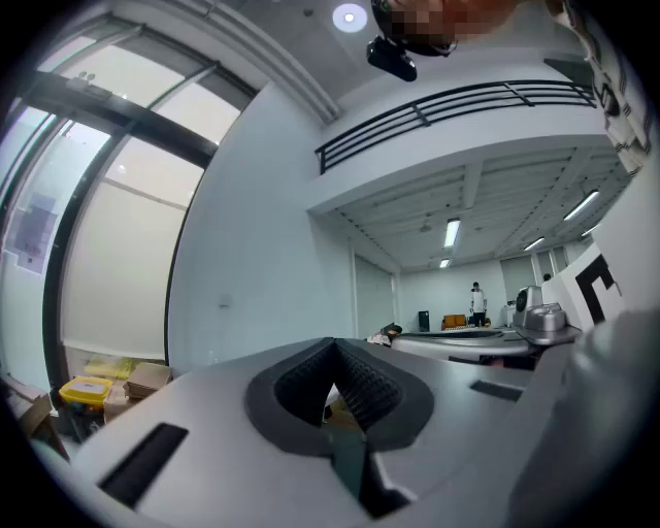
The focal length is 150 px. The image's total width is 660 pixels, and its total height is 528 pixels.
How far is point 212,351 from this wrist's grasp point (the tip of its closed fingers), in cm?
117.7

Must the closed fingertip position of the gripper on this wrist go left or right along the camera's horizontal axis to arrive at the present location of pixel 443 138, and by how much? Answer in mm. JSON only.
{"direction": "right", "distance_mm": 993}

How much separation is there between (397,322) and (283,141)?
5745 mm

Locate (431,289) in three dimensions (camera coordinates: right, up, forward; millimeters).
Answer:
(3633, -947, 5088)

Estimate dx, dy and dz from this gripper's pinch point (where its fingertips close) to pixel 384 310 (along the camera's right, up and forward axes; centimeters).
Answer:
(145.6, -128.4, 403.8)

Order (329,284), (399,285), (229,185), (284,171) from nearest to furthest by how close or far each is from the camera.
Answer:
(229,185)
(284,171)
(329,284)
(399,285)

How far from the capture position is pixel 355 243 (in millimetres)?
2884

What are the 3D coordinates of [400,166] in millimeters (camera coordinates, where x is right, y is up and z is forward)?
(622, 880, 1213)

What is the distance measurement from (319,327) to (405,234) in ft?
8.242

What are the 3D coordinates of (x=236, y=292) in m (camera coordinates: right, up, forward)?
(-0.697, -0.213, 1.029)

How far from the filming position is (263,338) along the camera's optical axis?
1.130m

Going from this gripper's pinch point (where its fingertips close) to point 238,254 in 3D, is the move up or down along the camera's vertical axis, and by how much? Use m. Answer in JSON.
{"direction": "up", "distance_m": 0.124}

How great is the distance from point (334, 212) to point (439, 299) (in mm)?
5133

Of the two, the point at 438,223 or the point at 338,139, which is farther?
the point at 438,223

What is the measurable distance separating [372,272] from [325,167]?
2.639 m

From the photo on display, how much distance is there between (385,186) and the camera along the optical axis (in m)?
1.435

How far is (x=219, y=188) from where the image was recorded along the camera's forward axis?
0.982 m

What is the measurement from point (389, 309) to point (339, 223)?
3.533 meters

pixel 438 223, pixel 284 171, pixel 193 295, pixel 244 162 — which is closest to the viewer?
pixel 193 295

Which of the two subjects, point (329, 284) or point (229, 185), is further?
point (329, 284)

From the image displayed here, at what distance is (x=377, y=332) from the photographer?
3579mm

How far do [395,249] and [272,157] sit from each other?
11.153ft

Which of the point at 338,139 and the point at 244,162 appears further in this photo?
the point at 338,139

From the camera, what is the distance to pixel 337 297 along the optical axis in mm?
2107

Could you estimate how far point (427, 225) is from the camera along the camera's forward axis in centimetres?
225.9

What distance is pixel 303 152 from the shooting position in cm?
194.1

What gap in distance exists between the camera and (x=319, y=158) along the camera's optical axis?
2266 mm
